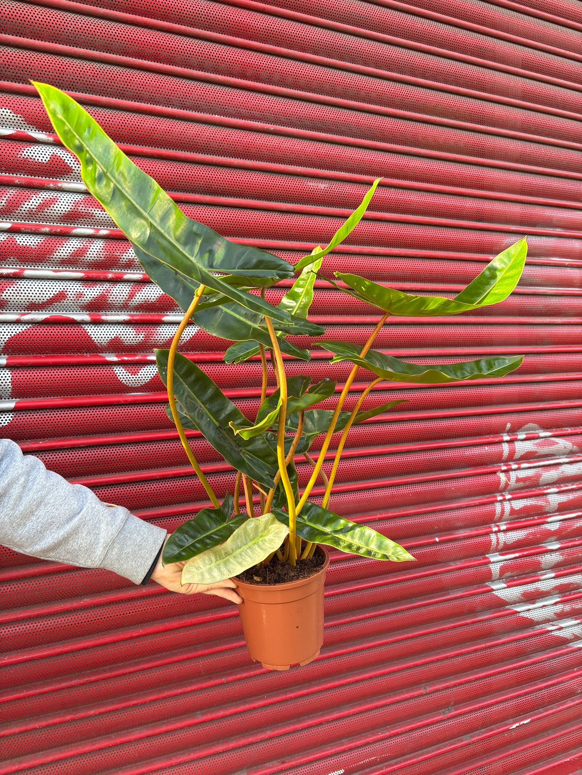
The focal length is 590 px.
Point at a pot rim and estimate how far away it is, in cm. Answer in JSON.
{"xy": [288, 582], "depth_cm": 87.1}
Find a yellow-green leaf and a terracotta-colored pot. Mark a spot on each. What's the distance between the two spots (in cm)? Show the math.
Yellow-green leaf: at (236, 551), depth ~ 80.6 cm
Terracotta-colored pot: at (284, 619), depth ~ 91.5 cm
Difference in the image plane ~ 15.0 cm
Depth difference = 91.5 - 80.6 = 10.9 cm
Distance = sqrt(difference in the image plane**2 + depth difference**2) = sqrt(15.0**2 + 10.9**2) = 18.5 cm
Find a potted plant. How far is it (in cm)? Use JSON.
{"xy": [286, 414], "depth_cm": 89.1}
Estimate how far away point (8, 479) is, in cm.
82.5
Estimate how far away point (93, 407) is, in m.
1.16
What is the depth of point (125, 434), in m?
1.18
